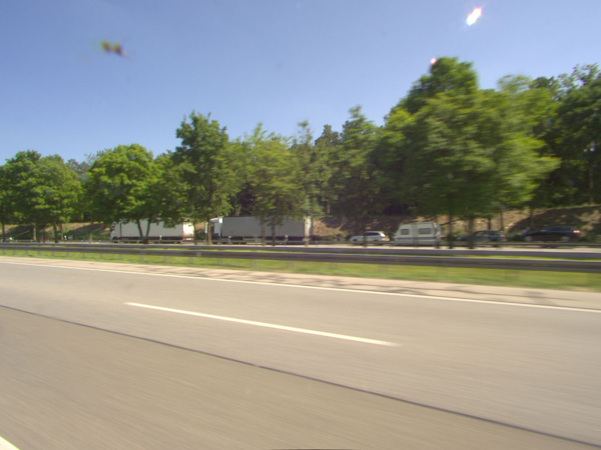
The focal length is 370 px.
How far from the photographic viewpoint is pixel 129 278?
1262 cm

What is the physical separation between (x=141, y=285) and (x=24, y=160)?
4351 cm

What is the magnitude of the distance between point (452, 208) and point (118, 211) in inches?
1227

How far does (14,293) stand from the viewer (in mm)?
9500

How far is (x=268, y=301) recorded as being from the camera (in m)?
8.08

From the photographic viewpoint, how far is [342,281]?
11595 millimetres

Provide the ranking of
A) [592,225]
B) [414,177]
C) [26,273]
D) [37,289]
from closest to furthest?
[37,289]
[26,273]
[414,177]
[592,225]

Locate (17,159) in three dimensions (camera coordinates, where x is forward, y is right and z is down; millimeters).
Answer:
(44499, -33119, -7396)

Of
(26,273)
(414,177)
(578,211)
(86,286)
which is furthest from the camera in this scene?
(578,211)

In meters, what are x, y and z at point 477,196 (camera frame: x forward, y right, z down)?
(19.98, 9.77, -1.52)

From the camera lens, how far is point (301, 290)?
31.8 feet

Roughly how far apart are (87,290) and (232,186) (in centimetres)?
2474

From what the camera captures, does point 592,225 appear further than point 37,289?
Yes

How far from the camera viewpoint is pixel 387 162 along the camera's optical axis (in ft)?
72.7

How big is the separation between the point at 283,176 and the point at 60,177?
30.8 meters

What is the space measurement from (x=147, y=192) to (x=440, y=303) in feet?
113

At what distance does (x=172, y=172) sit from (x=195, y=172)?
1.96m

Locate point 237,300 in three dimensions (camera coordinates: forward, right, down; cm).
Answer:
(835, -141, 164)

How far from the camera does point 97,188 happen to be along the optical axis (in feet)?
120

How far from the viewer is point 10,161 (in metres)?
44.5

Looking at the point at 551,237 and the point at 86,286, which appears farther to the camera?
the point at 551,237

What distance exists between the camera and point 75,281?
38.9 feet

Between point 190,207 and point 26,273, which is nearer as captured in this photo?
point 26,273
